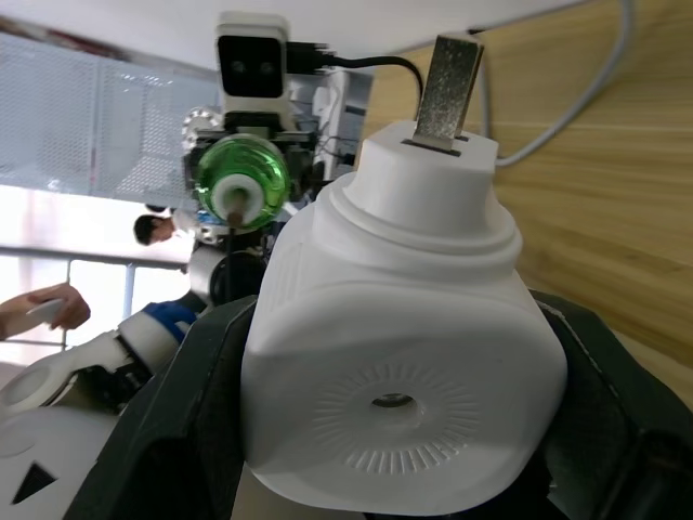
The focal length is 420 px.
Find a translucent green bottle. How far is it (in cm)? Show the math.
Pixel: (242, 163)
Opposite edges: (201, 160), (285, 199)
Size in the image = sqrt((285 - 201)^2 + (199 - 160)^2) = 93 px
True size: about 5.4 cm
Depth = focal length * true size / size in the image = 420 * 5.4 / 93 = 24.4 cm
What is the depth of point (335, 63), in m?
0.288
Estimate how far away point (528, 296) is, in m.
0.073
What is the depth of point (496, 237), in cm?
6.9
